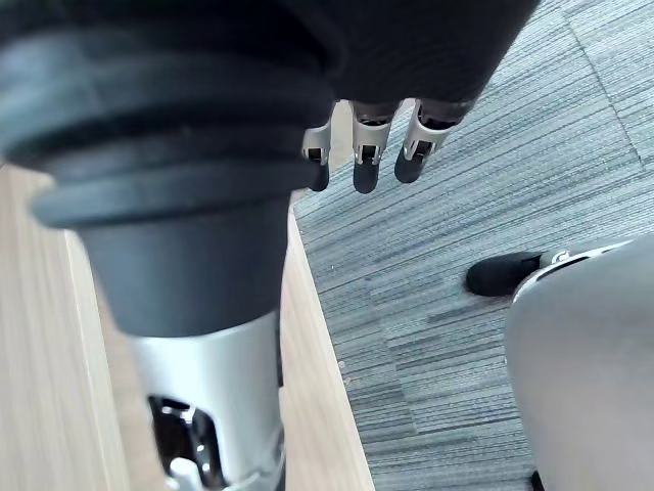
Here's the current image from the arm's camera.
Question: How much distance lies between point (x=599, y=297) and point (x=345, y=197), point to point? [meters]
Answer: 0.537 meters

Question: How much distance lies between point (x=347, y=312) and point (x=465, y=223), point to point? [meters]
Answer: 0.282 meters

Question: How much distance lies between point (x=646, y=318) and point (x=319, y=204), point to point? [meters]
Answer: 0.597 meters

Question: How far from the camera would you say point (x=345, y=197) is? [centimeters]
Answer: 65.6 centimeters

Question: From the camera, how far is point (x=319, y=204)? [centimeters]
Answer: 68.6 centimeters

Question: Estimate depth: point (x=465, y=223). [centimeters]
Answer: 54.8 centimeters

